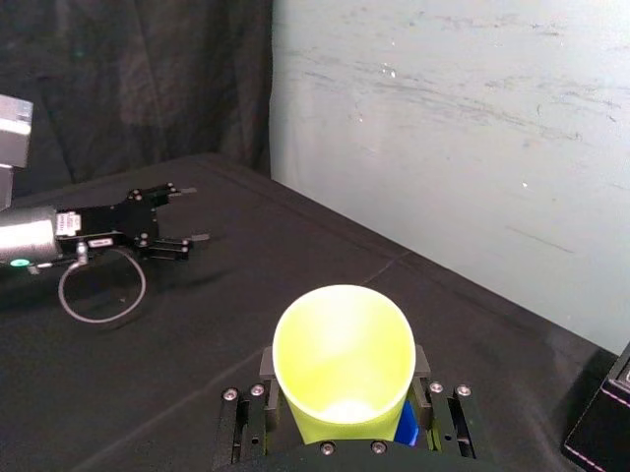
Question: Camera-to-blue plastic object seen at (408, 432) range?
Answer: 25.7cm

